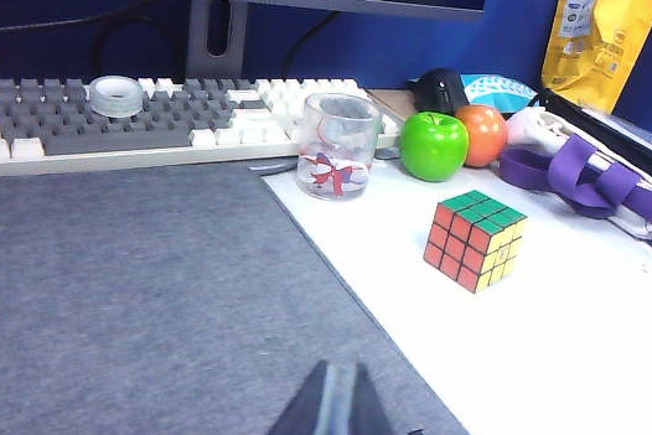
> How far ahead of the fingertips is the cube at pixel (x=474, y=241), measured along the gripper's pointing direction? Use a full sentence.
The gripper's remaining advance to be level with the cube at pixel (x=474, y=241) is 29.0 cm.
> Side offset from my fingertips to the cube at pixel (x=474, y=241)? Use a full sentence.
The left/right gap between the gripper fingers and the cube at pixel (x=474, y=241) measures 6.8 cm right.
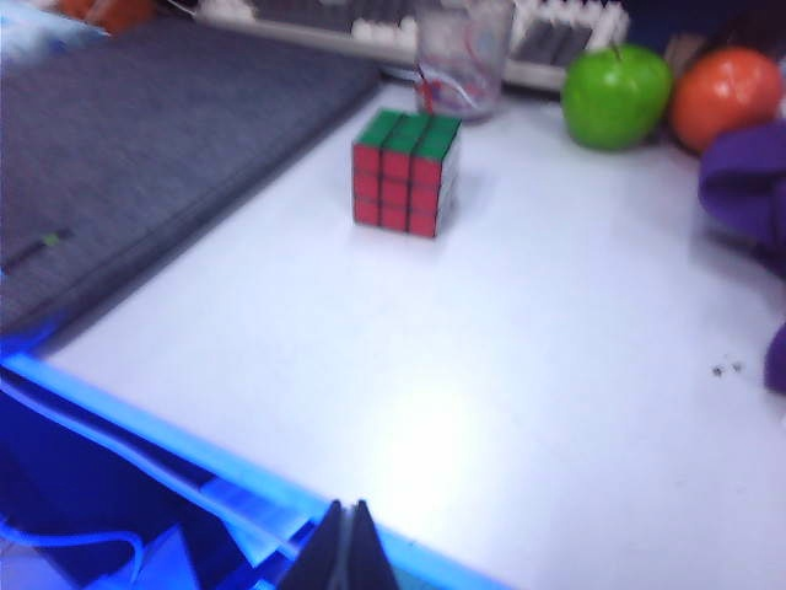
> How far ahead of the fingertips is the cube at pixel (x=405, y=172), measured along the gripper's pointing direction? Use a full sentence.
The gripper's remaining advance to be level with the cube at pixel (x=405, y=172) is 26.0 cm.
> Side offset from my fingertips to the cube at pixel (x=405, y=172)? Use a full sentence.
The left/right gap between the gripper fingers and the cube at pixel (x=405, y=172) measures 0.7 cm right.
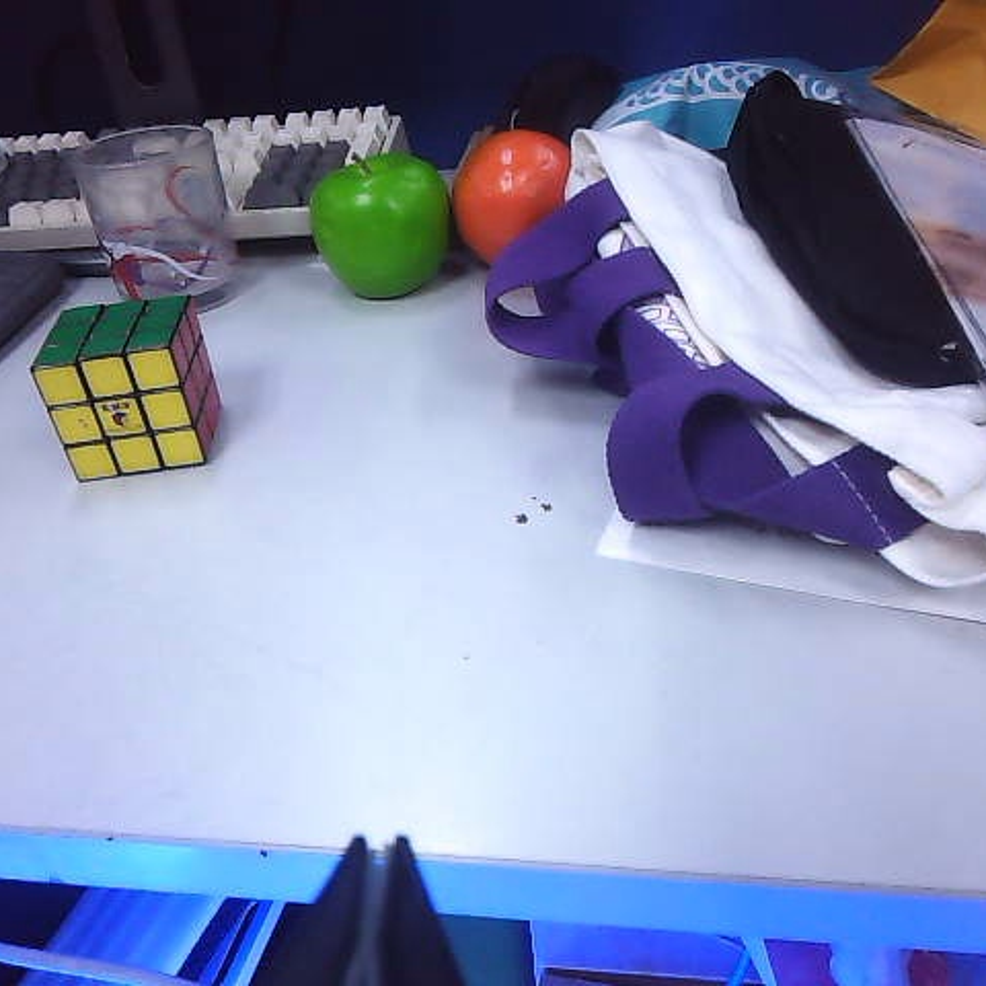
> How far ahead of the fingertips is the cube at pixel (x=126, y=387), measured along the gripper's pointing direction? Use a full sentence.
The gripper's remaining advance to be level with the cube at pixel (x=126, y=387) is 28.6 cm.
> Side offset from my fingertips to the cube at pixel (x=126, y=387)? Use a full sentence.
The left/right gap between the gripper fingers and the cube at pixel (x=126, y=387) measures 13.7 cm left.
